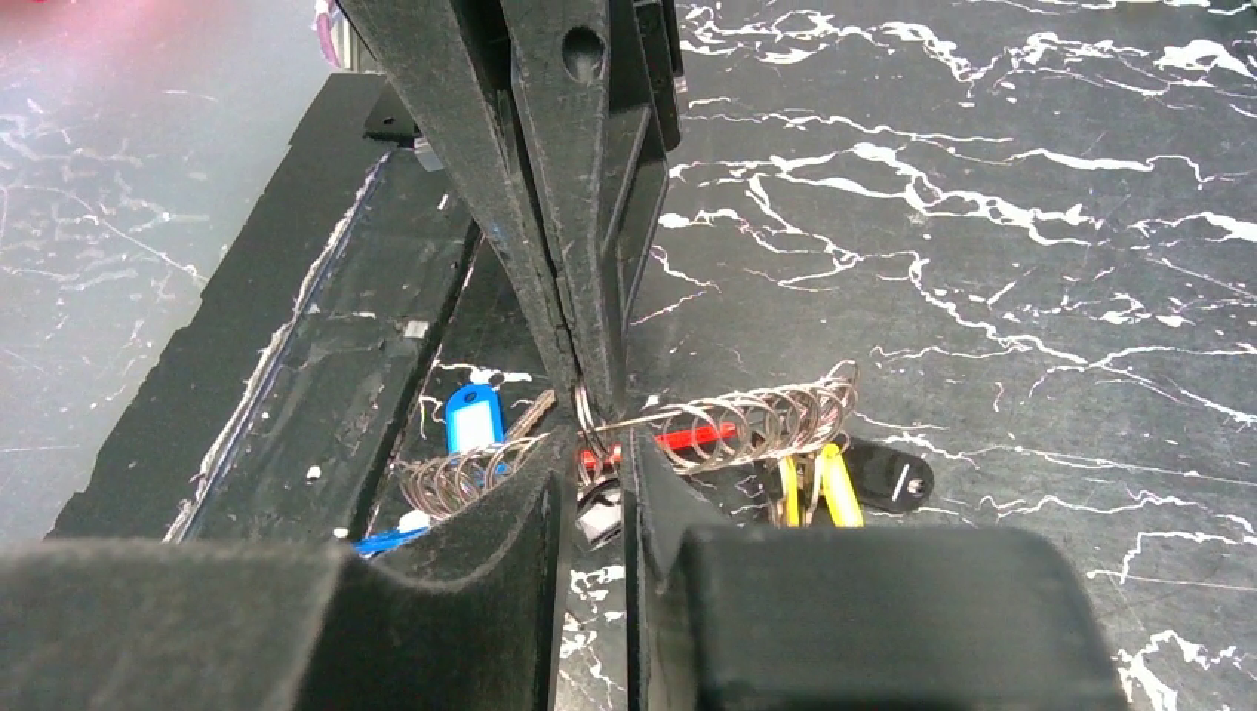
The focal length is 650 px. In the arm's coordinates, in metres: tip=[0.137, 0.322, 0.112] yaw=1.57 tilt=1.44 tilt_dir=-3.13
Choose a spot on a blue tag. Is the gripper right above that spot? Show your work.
Blue tag: pixel (473, 408)
Where the gripper would land: (622, 556)
Gap right in the picture ≈ -0.059 m
Gap up in the picture ≈ 0.059 m
Picture right, in the arm's axes = (cos(yaw), sin(yaw)) = (cos(1.57), sin(1.57)) = (0.001, 1.000)
Picture up, in the arm's axes = (-sin(yaw), cos(yaw)) = (-1.000, 0.001)
Move = gap right × picture right + gap up × picture up = -0.059 × (0.001, 1.000) + 0.059 × (-1.000, 0.001) = (-0.059, -0.059) m
New position = tip + move = (0.137, 0.322) + (-0.059, -0.059) = (0.078, 0.263) m
Length of the move = √((-0.059)² + (-0.059)²) = 0.083 m
Lined up (within 0.02 m)? 0.083 ≥ 0.02, so no
